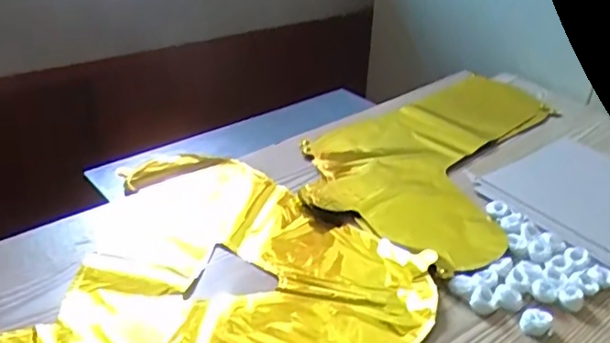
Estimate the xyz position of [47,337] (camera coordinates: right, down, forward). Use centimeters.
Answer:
(-18.8, 12.1, 40.5)

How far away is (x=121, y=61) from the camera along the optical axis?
0.940m

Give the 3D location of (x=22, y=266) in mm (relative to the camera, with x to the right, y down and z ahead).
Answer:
(-236, 79, 466)

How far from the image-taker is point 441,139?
690 millimetres

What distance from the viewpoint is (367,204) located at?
1.849 feet

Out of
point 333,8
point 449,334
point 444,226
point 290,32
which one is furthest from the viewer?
point 333,8

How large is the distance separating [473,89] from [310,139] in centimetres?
27.2

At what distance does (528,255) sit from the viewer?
50.0cm

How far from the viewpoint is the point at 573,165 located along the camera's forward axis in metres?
0.654

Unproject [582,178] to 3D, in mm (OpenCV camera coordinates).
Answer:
(312, 8, 628)

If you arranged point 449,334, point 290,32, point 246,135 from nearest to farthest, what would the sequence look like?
1. point 449,334
2. point 246,135
3. point 290,32

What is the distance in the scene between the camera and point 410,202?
580mm

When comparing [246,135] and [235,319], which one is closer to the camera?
[235,319]

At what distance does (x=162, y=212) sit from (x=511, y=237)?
360mm

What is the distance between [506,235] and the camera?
20.67 inches

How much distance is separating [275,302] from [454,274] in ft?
0.510

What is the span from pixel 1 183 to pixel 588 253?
69.0 cm

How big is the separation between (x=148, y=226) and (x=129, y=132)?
0.560 m

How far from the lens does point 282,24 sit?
125.2cm

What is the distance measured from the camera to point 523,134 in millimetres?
719

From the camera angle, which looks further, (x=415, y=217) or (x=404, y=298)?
(x=415, y=217)

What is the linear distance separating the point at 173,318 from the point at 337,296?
0.130m

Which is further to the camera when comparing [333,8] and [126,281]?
[333,8]
